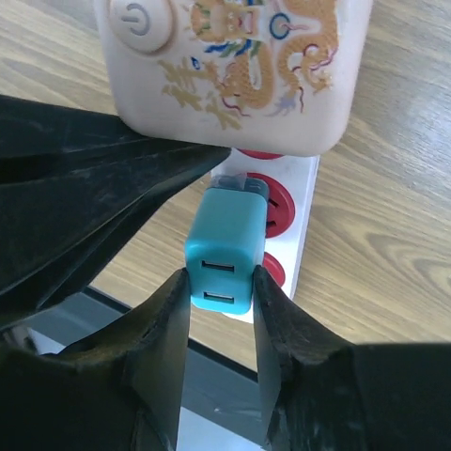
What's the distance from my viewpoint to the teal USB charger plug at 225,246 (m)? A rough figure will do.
0.13 m.
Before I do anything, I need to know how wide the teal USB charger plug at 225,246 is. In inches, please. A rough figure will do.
1 in.
